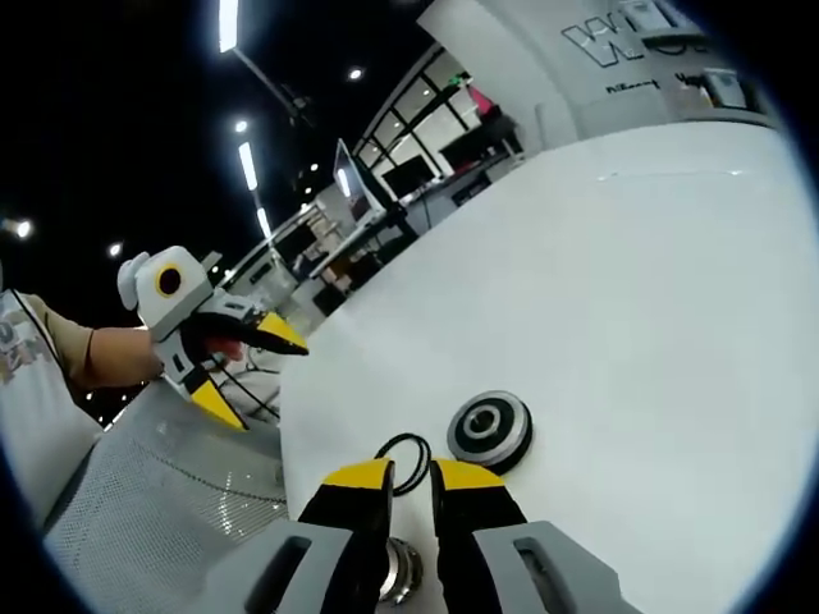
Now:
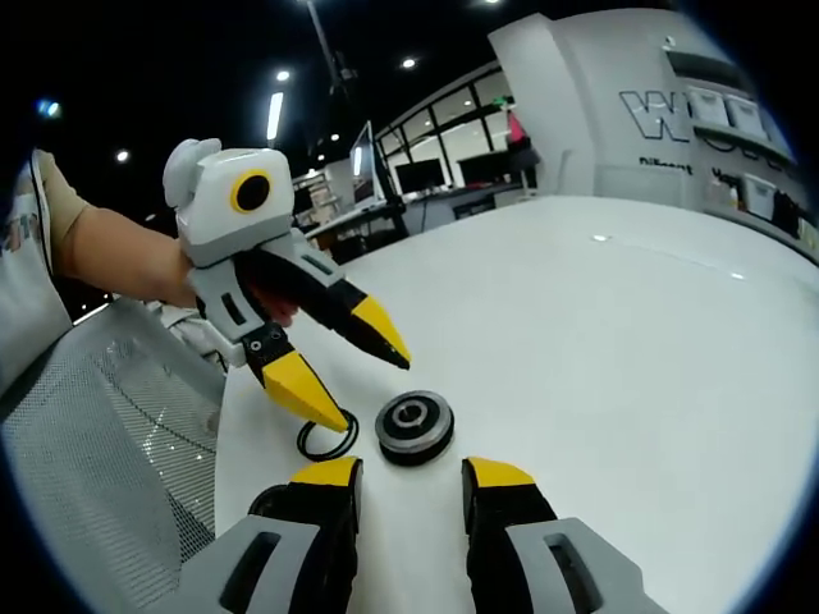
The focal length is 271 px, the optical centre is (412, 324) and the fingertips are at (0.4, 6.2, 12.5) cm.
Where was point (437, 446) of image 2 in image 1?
[518, 450]
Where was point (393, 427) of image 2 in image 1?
[468, 441]
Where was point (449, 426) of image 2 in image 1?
[528, 424]
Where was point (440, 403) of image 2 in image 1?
[512, 401]
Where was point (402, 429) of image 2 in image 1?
[478, 440]
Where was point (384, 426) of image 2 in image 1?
[458, 442]
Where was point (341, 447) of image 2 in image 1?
[416, 473]
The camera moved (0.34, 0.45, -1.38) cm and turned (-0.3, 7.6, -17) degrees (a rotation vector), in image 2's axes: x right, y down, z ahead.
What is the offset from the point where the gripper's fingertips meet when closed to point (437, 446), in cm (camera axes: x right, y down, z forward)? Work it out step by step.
Same point in image 1: (518, 450)
Lens distortion: too large to triangulate
Depth by eye ≈ 12.7 cm
Right of the camera ≈ 1.2 cm
Down from the camera ≈ 6.2 cm
Offset = (right, down, depth) − fingertips = (1.2, 6.2, 12.7) − (0.4, 6.2, 12.5) = (0.8, 0.0, 0.2) cm
Between the fingers? yes
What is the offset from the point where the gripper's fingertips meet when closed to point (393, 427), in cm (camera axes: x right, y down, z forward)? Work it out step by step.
Same point in image 1: (468, 441)
Lens distortion: too large to triangulate
Depth by eye ≈ 13.6 cm
Right of the camera ≈ -1.0 cm
Down from the camera ≈ 5.5 cm
Offset = (right, down, depth) − fingertips = (-1.0, 5.5, 13.6) − (0.4, 6.2, 12.5) = (-1.4, -0.7, 1.1) cm
Between the fingers? maybe
